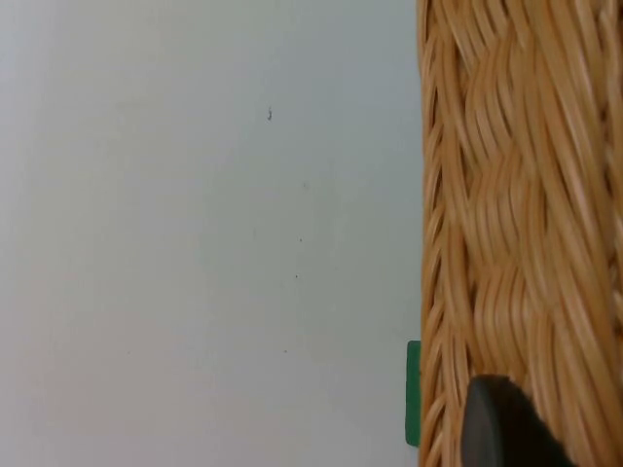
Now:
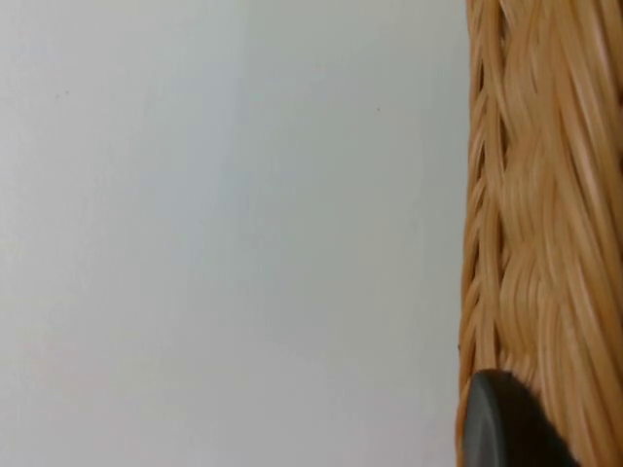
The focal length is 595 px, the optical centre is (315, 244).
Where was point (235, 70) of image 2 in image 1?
out of view
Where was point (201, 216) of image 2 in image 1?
out of view
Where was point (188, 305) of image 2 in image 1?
out of view
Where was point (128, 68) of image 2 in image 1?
out of view
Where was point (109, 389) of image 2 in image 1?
out of view
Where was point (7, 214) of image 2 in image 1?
out of view
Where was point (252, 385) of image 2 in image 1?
out of view
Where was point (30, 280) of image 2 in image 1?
out of view
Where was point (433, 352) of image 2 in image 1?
out of view
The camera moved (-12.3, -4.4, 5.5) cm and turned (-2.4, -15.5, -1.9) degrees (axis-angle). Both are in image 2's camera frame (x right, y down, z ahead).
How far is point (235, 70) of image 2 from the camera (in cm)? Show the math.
In image 1: out of view, so can't triangulate
Estimated depth ≈ 19.0 cm
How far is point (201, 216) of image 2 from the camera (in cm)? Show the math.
In image 1: out of view, so can't triangulate
Estimated depth ≈ 18.3 cm
